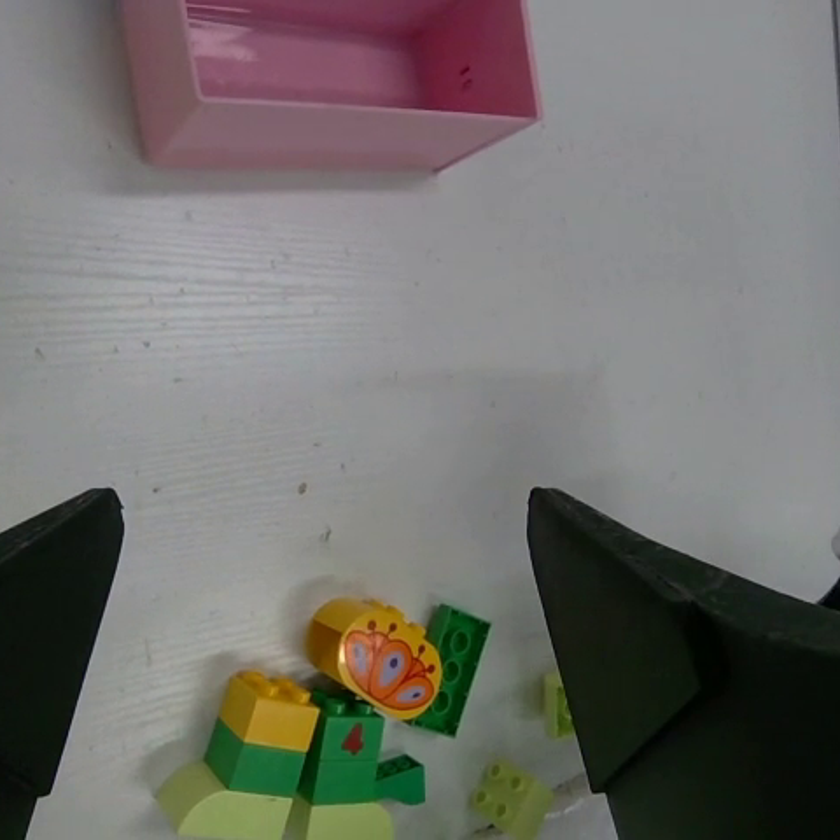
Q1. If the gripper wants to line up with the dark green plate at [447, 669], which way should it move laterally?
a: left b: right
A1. b

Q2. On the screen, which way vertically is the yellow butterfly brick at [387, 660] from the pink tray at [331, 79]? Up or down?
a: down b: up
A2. a

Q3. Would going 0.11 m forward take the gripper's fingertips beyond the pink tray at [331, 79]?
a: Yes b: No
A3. b

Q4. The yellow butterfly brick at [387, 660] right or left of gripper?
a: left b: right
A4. b

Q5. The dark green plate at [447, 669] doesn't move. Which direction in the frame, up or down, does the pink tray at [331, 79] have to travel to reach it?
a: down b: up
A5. a

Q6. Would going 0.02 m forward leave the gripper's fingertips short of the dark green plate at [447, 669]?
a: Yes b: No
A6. a

